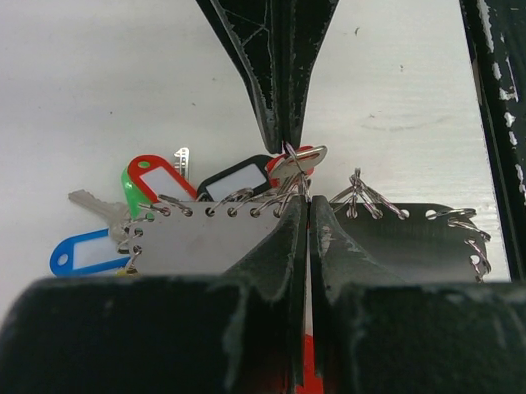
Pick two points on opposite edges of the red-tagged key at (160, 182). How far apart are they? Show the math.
Physical size ≈ 2.0 cm
Opposite edges: (147, 197), (174, 169)
Apparent size = sqrt((174 - 147)^2 + (197 - 169)^2) = 39 px
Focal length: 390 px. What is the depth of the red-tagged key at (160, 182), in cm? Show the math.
Depth = focal length * physical size / apparent size = 390 * 2.0 / 39 = 20.0 cm
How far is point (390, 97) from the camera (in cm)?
23.6
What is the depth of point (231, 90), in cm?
24.0
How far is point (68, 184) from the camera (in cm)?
21.7
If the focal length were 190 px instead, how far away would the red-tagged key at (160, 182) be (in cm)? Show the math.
Depth = focal length * physical size / apparent size = 190 * 2.0 / 39 = 9.7 cm
